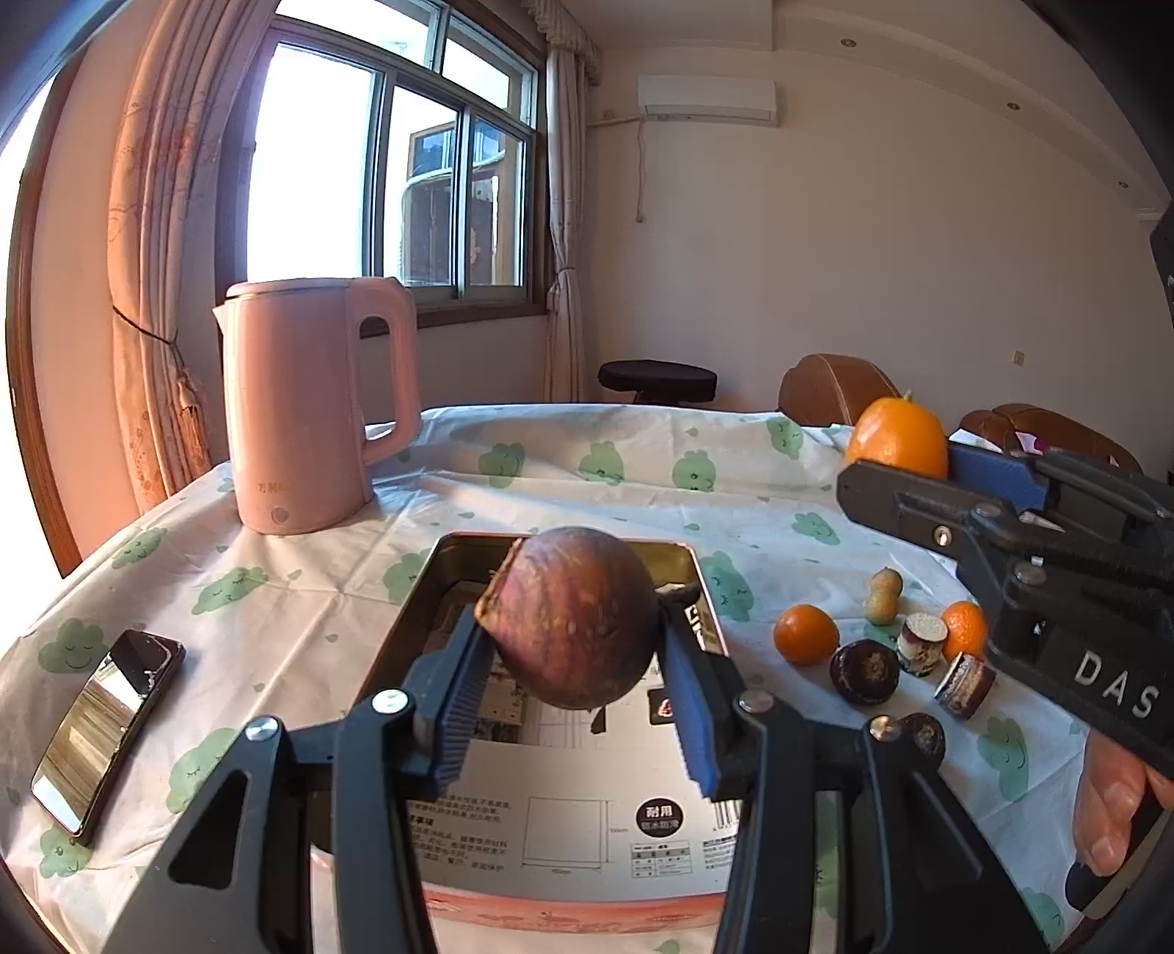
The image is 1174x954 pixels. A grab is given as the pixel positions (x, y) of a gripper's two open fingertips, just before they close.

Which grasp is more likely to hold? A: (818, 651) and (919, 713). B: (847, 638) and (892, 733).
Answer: B

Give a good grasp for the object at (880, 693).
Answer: [[845, 638], [888, 735]]

